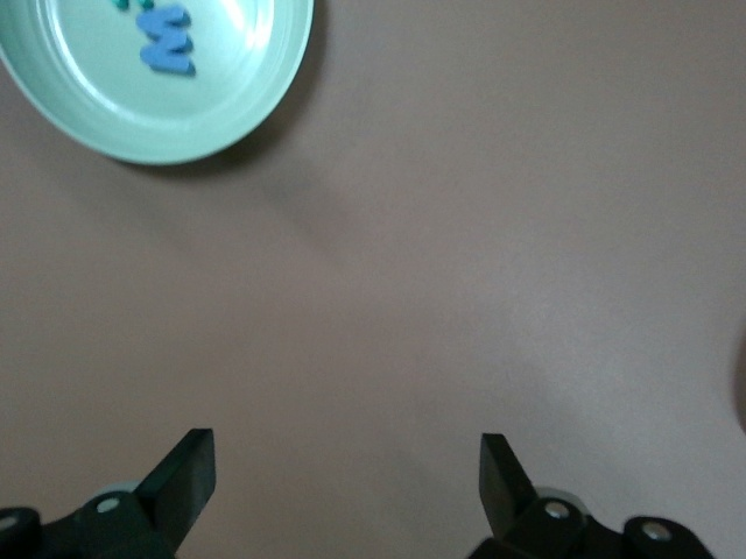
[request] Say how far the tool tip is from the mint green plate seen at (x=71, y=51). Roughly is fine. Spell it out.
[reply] Thirty-one centimetres
